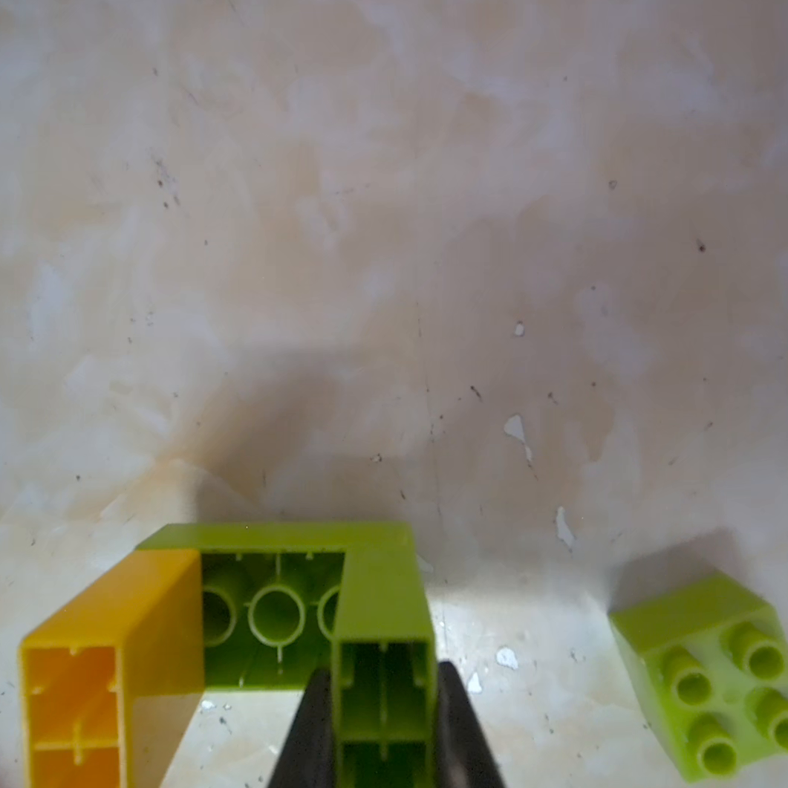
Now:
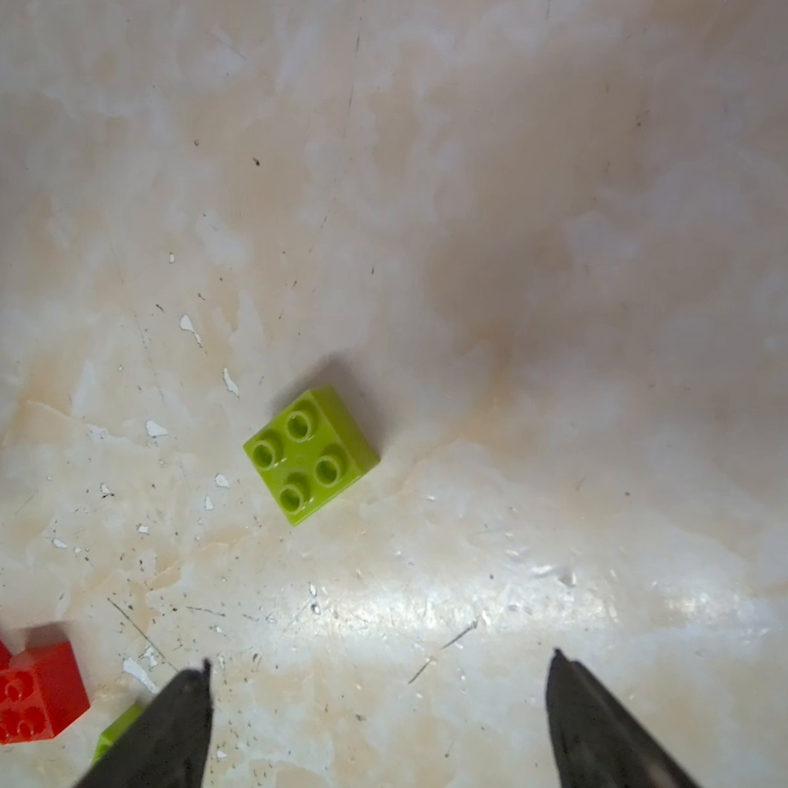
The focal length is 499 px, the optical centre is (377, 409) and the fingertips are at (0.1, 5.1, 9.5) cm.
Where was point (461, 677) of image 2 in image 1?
out of view
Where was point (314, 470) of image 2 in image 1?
[773, 725]
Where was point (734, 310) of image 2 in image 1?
out of view
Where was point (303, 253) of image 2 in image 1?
[733, 390]
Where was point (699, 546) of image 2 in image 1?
out of view
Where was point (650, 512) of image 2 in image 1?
out of view
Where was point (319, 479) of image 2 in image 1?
[776, 738]
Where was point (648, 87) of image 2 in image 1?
out of view
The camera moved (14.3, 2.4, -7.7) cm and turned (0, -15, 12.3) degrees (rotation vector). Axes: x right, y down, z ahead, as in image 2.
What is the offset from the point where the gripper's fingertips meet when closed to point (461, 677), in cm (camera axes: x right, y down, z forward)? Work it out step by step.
In image 1: out of view, so can't triangulate
Estimated depth ≈ 17.6 cm
Right of the camera ≈ 3.0 cm
Down from the camera ≈ 8.8 cm
From the fingertips = (right, down, depth) − fingertips = (3.0, 8.8, 17.6) − (0.1, 5.1, 9.5) = (2.9, 3.7, 8.1) cm
Between the fingers? no
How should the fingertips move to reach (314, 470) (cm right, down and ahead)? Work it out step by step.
In image 1: (773, 725)
Lens distortion: small
With the camera's turn undone = (773, 725) rotated by (0, 15, -12.3) degrees = (1140, 693)
Shift in x = 1140 − 314 = 826 px
Pixels from centre = 1140 − 377 = 763 px
Depth = (focal length × move right − pixels from centre × move ahead) / shift = (499 × 14.3 − 763 × (-7.7)) / 826 = (7135.7 − (-5875.1)) / 826 = 13010.8 / 826 = 15.8 cm
Right of the camera = (x − centre x) × depth / focal length = (314 − 377) × 15.8 / 499 = -2.0 cm
Down from the camera = (y − centre y) × depth / focal length = (470 − 409) × 15.8 / 499 = 1.9 cm
From the fingertips = (right, down, depth) − fingertips = (-2.0, 1.9, 15.8) − (0.1, 5.1, 9.5) = (-2.1, -3.2, 6.3) cm
Between the fingers? no
